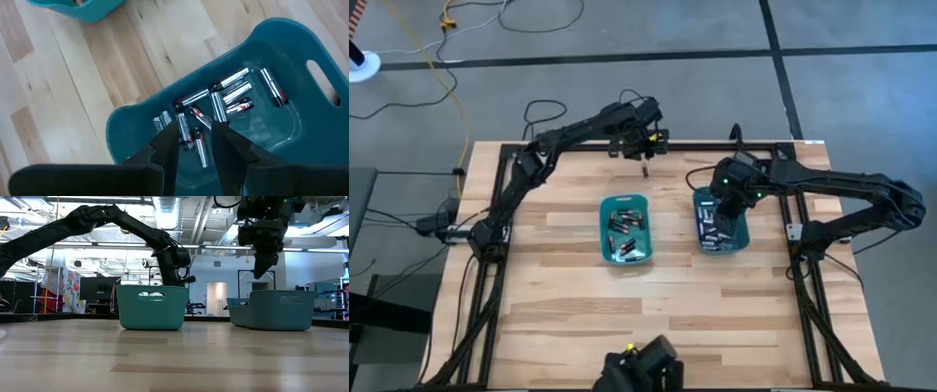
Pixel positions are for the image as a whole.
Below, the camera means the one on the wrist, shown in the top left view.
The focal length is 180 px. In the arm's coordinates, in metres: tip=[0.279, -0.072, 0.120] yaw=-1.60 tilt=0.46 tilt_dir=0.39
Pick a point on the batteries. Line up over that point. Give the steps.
Batteries: at (226, 101)
Spot straight below the gripper: (204, 120)
Gap right in the picture ≈ 0.026 m
Gap up in the picture ≈ 0.025 m
Picture right, in the arm's axes = (cos(yaw), sin(yaw)) = (cos(-1.60), sin(-1.60)) = (-0.029, -1.000)
Picture up, in the arm's axes = (-sin(yaw), cos(yaw)) = (1.000, -0.029)
Move = gap right * picture right + gap up * picture up = 0.026 * (-0.029, -1.000) + 0.025 * (1.000, -0.029) = (0.024, -0.027) m
Target = tip + move = (0.279, -0.072) + (0.024, -0.027) = (0.303, -0.099) m
Distance to move = sqrt(0.024^2 + (-0.027)^2) = 0.036 m
Lined up before moving (within 0.02 m)? 0.036 >= 0.02, so no
